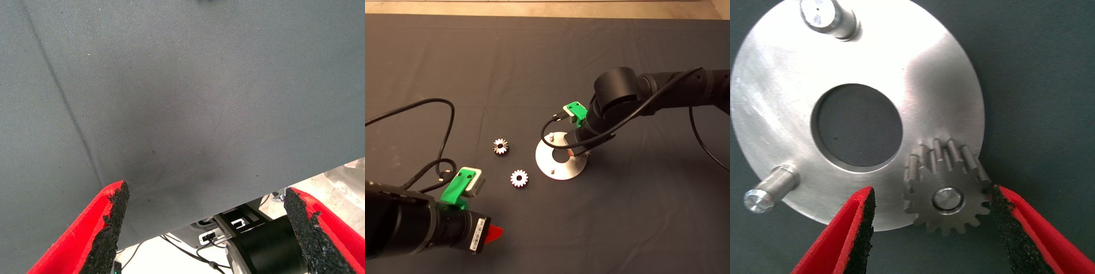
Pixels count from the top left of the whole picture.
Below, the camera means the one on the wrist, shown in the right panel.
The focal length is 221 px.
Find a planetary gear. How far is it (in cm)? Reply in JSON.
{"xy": [945, 193], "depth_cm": 9.8}
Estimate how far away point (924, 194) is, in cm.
9.7
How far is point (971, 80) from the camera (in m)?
0.11
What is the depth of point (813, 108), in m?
0.12
